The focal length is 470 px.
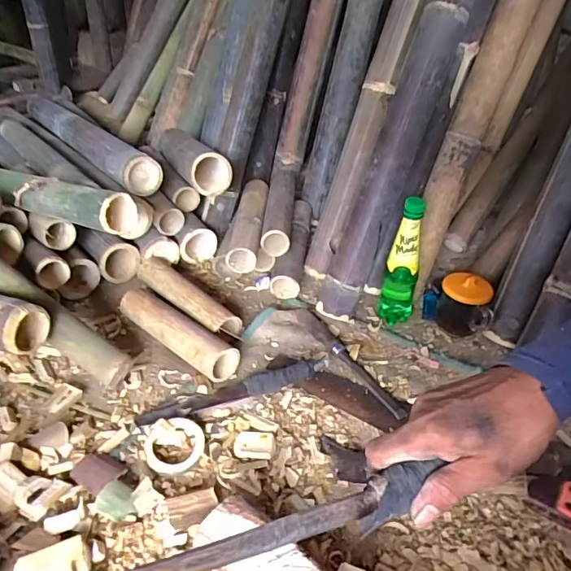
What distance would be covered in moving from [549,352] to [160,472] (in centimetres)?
43.5

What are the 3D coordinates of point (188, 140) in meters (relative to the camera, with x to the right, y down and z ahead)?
(-0.197, -0.294, 0.958)

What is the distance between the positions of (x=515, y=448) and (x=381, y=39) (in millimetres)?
661

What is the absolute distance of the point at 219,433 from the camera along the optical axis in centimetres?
60.9

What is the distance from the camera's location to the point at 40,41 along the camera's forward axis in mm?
1535

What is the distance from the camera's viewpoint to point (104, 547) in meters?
0.491

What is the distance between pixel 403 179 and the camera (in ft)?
2.417

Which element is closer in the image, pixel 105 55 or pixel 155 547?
pixel 155 547

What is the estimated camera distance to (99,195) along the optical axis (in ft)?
2.124

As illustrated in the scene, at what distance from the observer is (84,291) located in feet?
2.771

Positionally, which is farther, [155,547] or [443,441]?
[155,547]

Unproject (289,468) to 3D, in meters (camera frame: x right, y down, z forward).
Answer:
(0.004, 0.223, 0.577)

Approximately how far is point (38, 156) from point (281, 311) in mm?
607

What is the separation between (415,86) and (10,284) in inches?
24.78

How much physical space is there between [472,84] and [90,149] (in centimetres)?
72.6

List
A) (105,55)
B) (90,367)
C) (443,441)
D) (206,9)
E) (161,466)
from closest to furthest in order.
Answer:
(443,441), (161,466), (90,367), (206,9), (105,55)

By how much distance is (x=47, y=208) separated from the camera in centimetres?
71.5

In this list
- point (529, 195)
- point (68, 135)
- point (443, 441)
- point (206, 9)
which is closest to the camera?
point (443, 441)

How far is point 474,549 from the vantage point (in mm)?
505

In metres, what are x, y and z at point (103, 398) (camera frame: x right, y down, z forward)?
(-0.255, 0.158, 0.664)

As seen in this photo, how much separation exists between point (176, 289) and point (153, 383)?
16.2 cm

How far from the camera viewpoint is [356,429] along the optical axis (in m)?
0.630
